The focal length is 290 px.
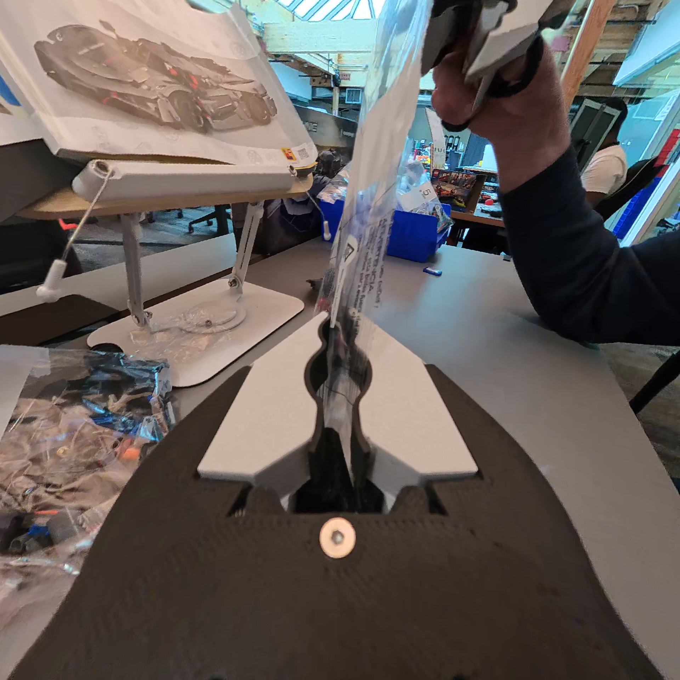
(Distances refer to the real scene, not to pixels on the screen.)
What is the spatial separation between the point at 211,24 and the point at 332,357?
44.3cm

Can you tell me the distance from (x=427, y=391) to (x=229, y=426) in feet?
0.184

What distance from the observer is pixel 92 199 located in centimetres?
19.8

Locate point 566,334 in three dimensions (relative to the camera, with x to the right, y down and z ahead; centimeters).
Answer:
(33.0, -0.7, 41.6)

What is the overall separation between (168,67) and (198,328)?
9.71 inches

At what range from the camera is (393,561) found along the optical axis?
0.046m

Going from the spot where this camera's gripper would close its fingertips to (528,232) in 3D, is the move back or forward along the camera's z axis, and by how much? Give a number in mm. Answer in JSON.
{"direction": "forward", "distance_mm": 211}

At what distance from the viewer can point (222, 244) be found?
63.7 centimetres

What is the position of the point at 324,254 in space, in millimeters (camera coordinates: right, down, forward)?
(-35, -192, 642)

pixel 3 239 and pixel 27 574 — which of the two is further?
pixel 3 239

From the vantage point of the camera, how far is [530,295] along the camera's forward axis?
16.39 inches

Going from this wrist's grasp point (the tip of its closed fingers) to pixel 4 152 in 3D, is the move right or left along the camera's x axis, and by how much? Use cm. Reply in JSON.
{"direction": "left", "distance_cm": 20.2}

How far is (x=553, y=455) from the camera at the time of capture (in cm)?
24.8

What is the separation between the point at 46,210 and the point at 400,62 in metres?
0.224

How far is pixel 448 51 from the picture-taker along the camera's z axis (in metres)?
0.262

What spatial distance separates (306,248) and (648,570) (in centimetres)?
66.3

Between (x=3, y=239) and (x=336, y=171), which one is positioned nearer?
(x=336, y=171)

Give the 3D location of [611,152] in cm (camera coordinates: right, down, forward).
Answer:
(145.2, -100.1, 152.6)

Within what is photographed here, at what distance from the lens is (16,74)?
6.71 inches

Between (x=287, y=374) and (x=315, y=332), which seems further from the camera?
(x=315, y=332)

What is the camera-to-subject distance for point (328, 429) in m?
0.111

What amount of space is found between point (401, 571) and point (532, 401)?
325 millimetres

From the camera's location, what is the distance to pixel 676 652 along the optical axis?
5.94 inches

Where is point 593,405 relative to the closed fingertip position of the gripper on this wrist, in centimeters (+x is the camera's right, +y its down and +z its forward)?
(27.2, 8.6, 15.6)

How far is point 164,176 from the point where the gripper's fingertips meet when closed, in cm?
18.5

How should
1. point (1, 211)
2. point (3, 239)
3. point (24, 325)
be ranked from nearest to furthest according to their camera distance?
point (1, 211), point (24, 325), point (3, 239)

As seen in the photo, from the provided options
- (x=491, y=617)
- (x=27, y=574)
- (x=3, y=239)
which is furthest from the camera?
(x=3, y=239)
